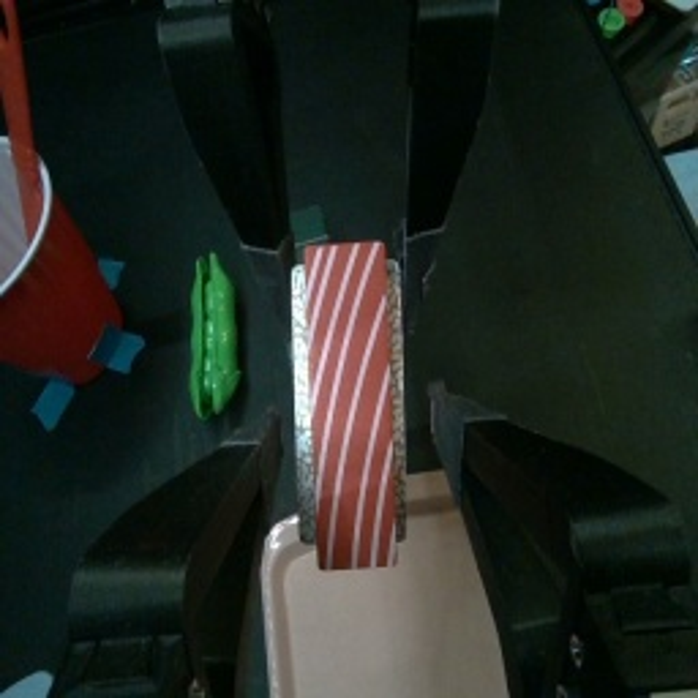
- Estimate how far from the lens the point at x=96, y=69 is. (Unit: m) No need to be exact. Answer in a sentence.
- Relative to the camera, the point at x=96, y=69 sits at a depth of 0.44 m.
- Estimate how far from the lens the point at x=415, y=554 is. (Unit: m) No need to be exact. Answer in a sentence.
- Relative to the camera, the point at x=415, y=554 sits at a depth of 0.27 m.
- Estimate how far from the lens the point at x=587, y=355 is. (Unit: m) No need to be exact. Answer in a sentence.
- Relative to the camera, the point at x=587, y=355 sits at a depth of 0.30 m.
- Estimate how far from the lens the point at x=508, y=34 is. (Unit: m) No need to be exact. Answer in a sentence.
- Relative to the camera, the point at x=508, y=34 sits at a depth of 0.39 m.
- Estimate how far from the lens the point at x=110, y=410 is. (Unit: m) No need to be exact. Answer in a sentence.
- Relative to the camera, the point at x=110, y=410 sits at a depth of 0.32 m.
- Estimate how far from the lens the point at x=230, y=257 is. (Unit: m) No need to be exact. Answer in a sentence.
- Relative to the camera, the point at x=230, y=257 sits at a depth of 0.35 m.
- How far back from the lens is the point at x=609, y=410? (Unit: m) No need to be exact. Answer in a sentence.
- The z-distance from the camera to the point at x=609, y=410 is 0.28 m.
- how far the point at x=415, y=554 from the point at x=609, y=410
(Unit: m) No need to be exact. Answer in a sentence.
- In the real scene, the point at x=415, y=554 and the point at x=609, y=410 are separated by 0.15 m, point to point.
